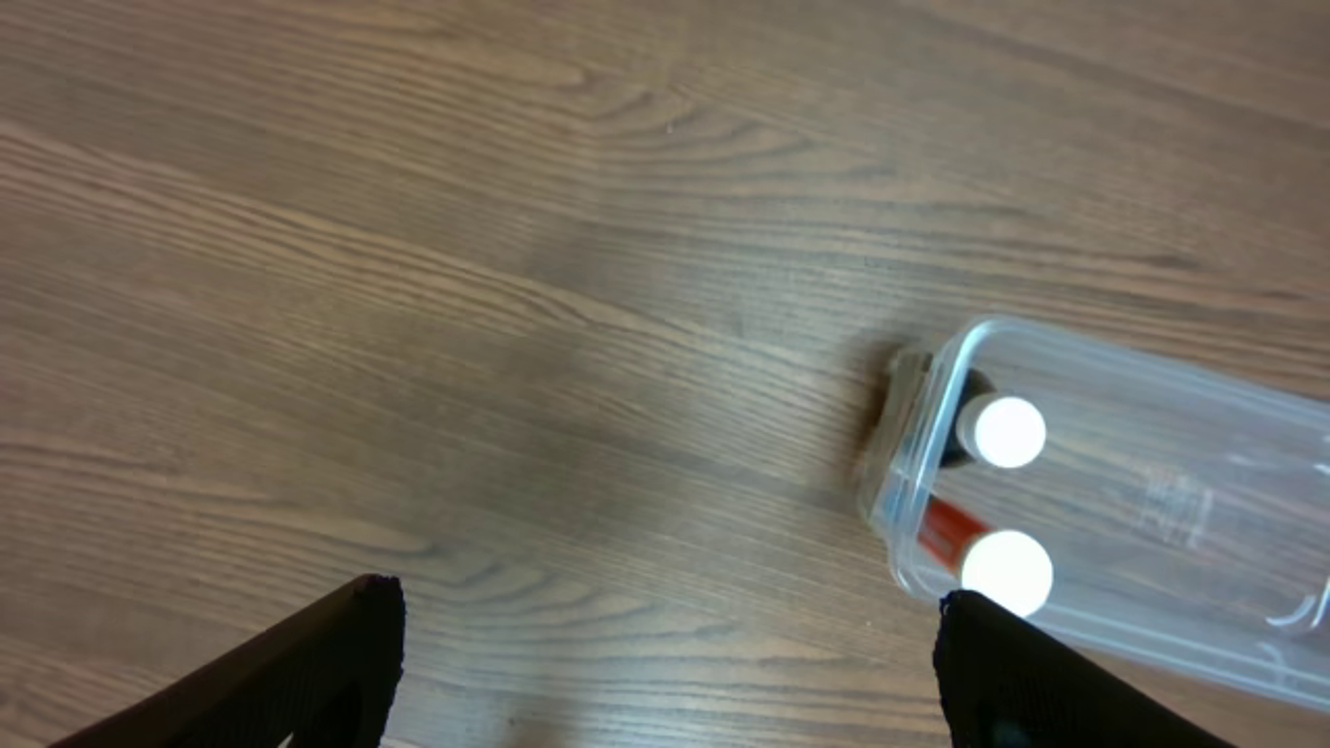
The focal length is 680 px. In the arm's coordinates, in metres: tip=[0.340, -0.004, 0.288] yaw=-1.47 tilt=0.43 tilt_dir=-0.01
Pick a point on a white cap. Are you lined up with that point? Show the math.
White cap: at (1000, 422)
Spot straight below the gripper: (641, 418)
Error right in the image ≈ 0.149 m
Error up in the image ≈ 0.009 m
Image right, in the arm's axes = (cos(yaw), sin(yaw)) = (cos(-1.47), sin(-1.47)) = (0.101, -0.995)
Image up, in the arm's axes = (-sin(yaw), cos(yaw)) = (0.995, 0.101)
Move = error right · image right + error up · image up = 0.149 · (0.101, -0.995) + 0.009 · (0.995, 0.101) = (0.024, -0.147) m
Target = tip + move = (0.340, -0.004) + (0.024, -0.147) = (0.364, -0.151) m
Distance to move = √(0.024² + (-0.147)²) = 0.149 m
Lined up (within 0.02 m)? 0.149 ≥ 0.02, so no
